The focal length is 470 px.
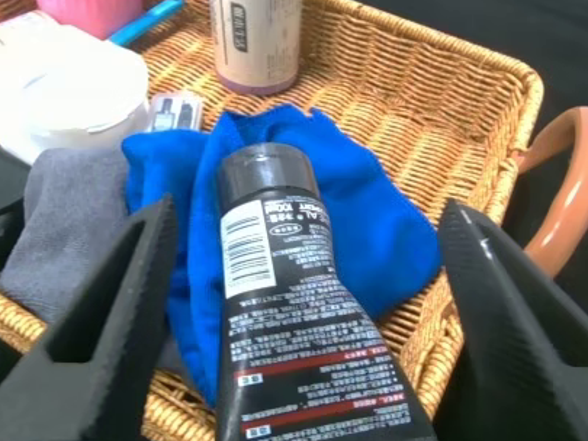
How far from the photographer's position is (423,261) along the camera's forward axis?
0.831ft

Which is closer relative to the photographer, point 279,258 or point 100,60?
point 279,258

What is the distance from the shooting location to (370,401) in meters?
0.158

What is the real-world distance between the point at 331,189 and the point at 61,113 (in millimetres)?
179

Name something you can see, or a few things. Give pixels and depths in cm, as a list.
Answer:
- black tube (282, 321): 16.5 cm
- blue cloth (375, 221): 24.9 cm

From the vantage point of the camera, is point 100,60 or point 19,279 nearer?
point 19,279

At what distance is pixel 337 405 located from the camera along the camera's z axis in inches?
6.13

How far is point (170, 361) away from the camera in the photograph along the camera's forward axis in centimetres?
20.9

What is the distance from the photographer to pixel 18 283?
0.664ft

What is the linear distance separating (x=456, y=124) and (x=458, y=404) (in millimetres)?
195

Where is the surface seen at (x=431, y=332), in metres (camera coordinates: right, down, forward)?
(0.057, 0.047, 0.196)

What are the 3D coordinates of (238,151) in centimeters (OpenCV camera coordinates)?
(-2.4, -2.9, 20.0)

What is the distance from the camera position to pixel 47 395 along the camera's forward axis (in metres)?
0.069

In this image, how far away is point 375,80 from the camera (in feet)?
1.184

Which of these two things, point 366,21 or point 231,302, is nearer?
point 231,302

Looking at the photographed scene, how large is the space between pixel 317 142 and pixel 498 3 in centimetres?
32.9

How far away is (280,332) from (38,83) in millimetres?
253

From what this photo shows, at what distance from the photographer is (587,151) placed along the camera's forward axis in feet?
0.568
